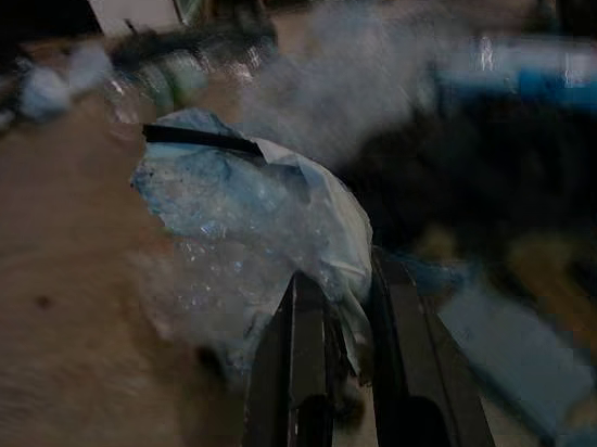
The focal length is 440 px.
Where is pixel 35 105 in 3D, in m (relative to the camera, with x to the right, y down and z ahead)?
(-0.292, -0.131, 0.493)

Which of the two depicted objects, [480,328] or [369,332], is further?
[480,328]

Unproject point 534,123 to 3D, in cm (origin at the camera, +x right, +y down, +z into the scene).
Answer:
(13.8, -5.9, 25.0)

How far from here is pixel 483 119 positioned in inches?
10.22

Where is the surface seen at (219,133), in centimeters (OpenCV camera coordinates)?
(-2.2, -2.5, 12.3)

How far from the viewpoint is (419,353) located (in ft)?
0.238

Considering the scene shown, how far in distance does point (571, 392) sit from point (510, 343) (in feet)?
0.111

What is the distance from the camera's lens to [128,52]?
1.687 feet

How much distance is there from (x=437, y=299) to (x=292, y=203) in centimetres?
18.0

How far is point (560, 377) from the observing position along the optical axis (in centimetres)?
21.5

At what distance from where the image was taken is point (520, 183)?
10.05 inches

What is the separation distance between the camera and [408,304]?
0.267ft

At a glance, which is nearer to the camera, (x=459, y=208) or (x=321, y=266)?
(x=321, y=266)

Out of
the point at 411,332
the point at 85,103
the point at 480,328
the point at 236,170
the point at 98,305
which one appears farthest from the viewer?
the point at 85,103

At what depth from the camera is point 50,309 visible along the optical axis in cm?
32.0

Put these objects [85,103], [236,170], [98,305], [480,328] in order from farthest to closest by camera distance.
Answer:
1. [85,103]
2. [98,305]
3. [480,328]
4. [236,170]

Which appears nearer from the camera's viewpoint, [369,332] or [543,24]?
[369,332]

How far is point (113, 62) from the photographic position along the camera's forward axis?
51.6 centimetres

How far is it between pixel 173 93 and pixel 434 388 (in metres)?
0.422

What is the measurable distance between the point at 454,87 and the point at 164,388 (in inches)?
10.19

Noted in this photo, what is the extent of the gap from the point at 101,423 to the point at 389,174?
0.705ft

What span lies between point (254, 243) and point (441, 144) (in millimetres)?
177

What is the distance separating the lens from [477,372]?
0.227 m
